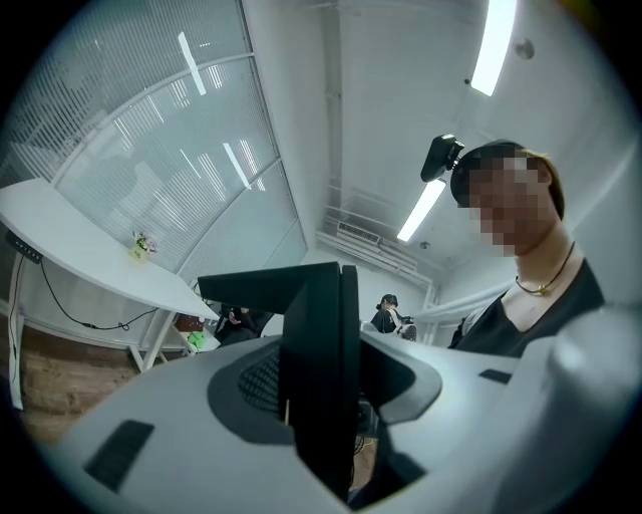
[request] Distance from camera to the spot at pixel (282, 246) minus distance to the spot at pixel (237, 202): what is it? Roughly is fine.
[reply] 1.1 m.
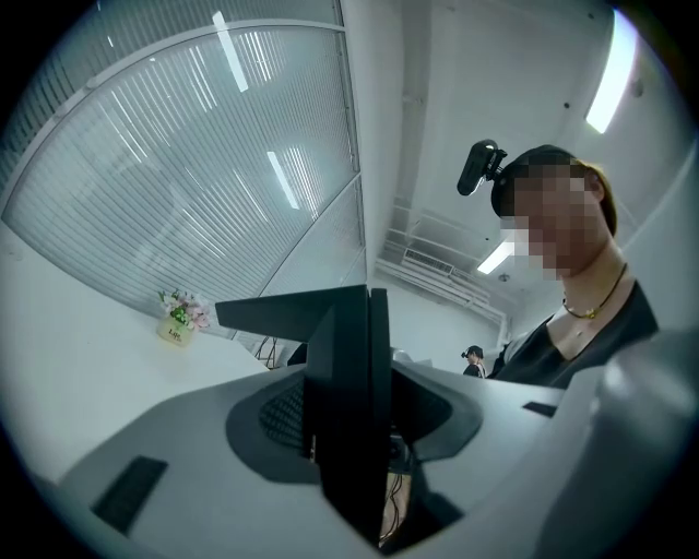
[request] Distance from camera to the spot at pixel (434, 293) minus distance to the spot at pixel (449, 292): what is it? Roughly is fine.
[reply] 0.4 m.
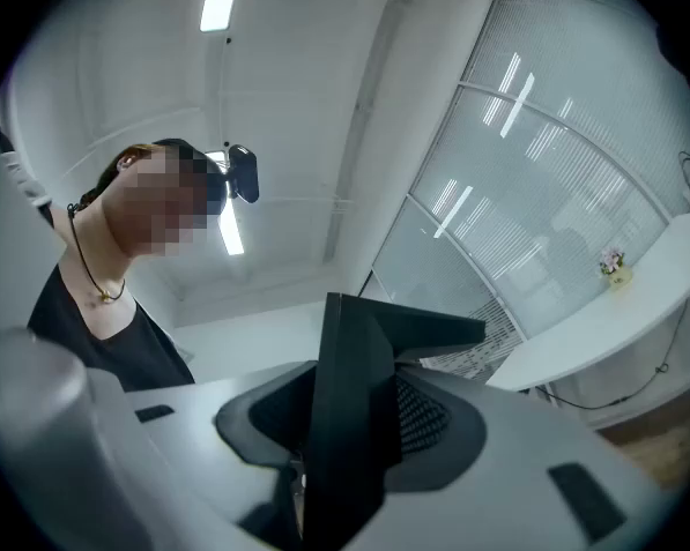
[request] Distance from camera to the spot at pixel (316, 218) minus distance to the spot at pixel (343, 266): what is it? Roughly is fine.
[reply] -0.6 m.
